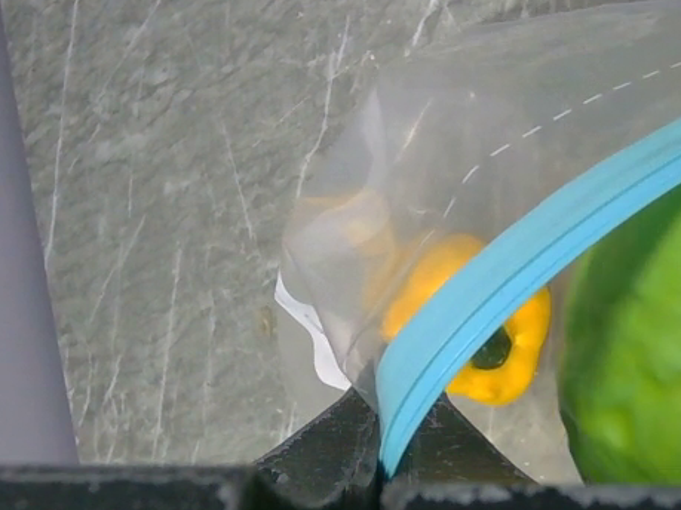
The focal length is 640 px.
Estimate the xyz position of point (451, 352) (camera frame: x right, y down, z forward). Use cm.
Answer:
(1.4, 1.2, 8.1)

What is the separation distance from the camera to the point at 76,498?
3.5 cm

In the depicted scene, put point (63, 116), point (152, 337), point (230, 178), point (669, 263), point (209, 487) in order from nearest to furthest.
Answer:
point (209, 487), point (669, 263), point (230, 178), point (152, 337), point (63, 116)

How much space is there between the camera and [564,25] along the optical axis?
1.110 ft

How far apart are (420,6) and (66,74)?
0.288 m

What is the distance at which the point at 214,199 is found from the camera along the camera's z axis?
44.6 cm

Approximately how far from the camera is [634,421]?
7.8 centimetres

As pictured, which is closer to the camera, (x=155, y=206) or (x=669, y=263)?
(x=669, y=263)

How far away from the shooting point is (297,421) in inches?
16.11

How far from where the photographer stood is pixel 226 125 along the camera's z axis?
443 mm

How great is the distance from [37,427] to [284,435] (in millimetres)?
209

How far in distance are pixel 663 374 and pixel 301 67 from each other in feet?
1.222

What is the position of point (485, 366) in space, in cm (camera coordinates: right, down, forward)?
(6.4, 5.0, 27.6)

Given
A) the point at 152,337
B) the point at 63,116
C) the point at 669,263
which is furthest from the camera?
the point at 63,116

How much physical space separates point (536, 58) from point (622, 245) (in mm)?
289

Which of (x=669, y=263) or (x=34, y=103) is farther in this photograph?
(x=34, y=103)

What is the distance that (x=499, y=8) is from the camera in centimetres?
35.4

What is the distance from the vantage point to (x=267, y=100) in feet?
1.404

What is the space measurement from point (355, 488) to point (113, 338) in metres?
0.449

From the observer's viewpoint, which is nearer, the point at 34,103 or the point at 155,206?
the point at 155,206

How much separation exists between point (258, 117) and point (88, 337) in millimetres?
212

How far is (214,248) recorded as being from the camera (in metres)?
0.445

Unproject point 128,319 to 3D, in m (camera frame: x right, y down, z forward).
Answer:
(-0.149, 0.047, 0.480)
